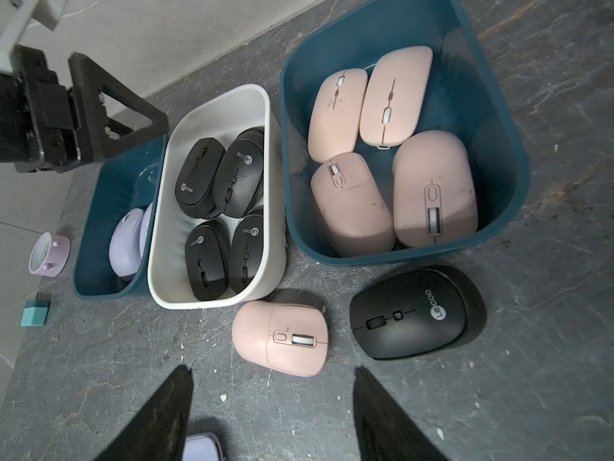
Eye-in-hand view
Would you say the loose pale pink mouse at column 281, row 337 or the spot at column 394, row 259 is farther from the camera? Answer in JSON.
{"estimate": "loose pale pink mouse at column 281, row 337"}

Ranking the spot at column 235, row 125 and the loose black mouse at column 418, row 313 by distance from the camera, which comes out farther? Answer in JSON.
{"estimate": "spot at column 235, row 125"}

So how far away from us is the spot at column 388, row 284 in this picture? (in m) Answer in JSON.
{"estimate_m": 0.225}

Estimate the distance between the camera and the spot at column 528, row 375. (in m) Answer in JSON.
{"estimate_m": 0.201}

